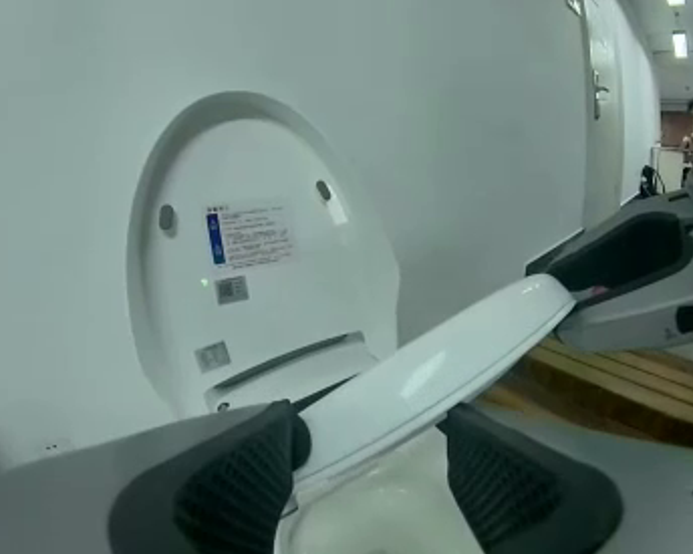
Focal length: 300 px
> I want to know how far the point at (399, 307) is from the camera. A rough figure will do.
Around 0.84 meters.
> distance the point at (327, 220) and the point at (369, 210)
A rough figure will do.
Around 0.08 meters.
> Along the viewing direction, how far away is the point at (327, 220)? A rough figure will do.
Around 0.54 meters.
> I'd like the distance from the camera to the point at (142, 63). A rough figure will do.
Around 0.39 meters.
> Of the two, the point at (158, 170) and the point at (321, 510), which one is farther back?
The point at (321, 510).
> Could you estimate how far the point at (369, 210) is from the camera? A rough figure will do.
Around 0.53 meters.
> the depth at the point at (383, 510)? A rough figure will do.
Around 0.51 meters.
